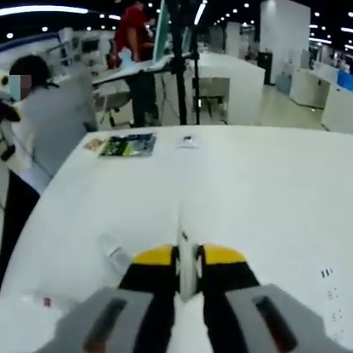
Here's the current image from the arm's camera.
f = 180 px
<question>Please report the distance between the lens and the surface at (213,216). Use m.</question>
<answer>0.299m, roughly.</answer>
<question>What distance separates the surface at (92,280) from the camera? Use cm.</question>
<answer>It's roughly 22.0cm from the lens.</answer>
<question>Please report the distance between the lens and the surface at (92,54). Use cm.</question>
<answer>The camera is 385.4cm from the surface at (92,54).</answer>
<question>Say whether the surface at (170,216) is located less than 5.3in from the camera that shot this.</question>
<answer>no</answer>
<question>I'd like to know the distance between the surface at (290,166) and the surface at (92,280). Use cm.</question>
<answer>The distance is about 47.3cm.</answer>
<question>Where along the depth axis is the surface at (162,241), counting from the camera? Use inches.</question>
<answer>Maybe 10.7in.</answer>
